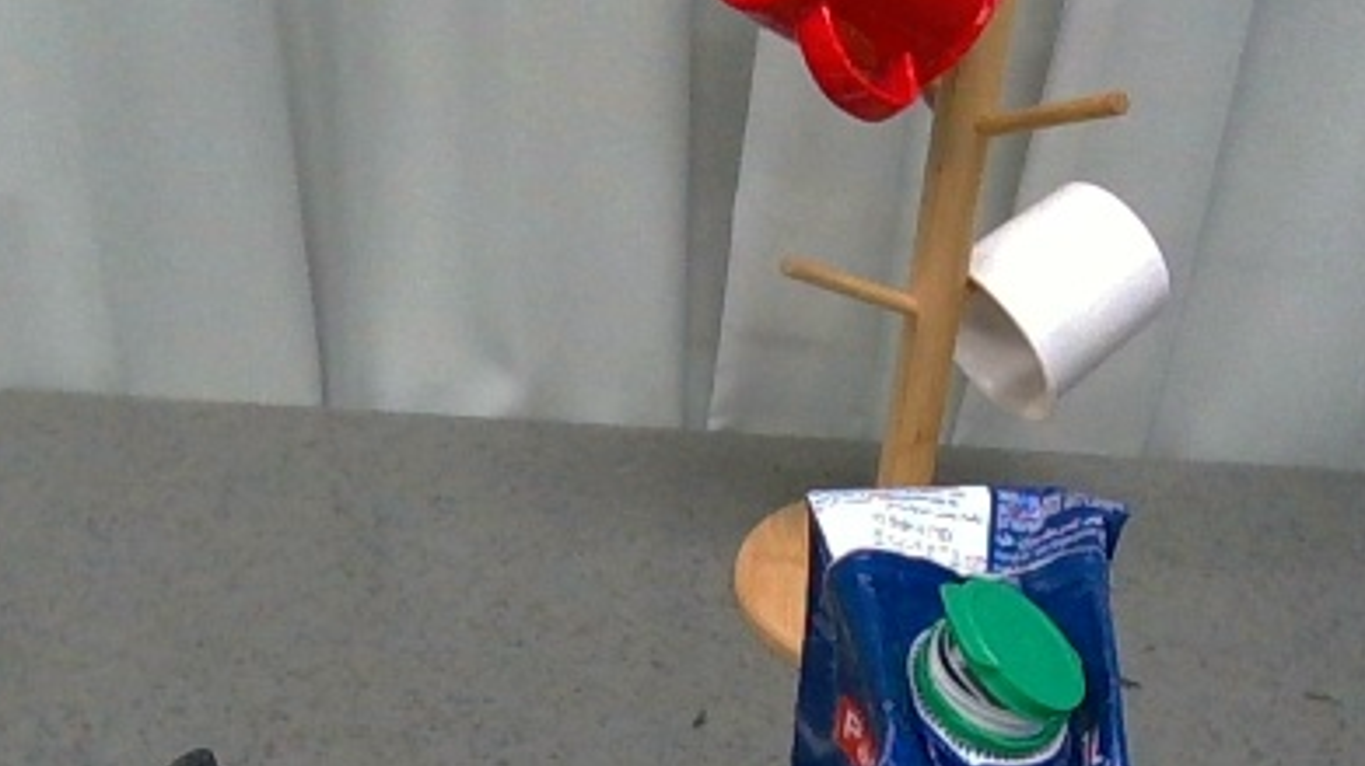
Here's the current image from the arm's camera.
The cup located at <1072, 274> measures 6.3 centimeters across.
End to end, the cup located at <1072, 274> spans about 9.2 centimeters.
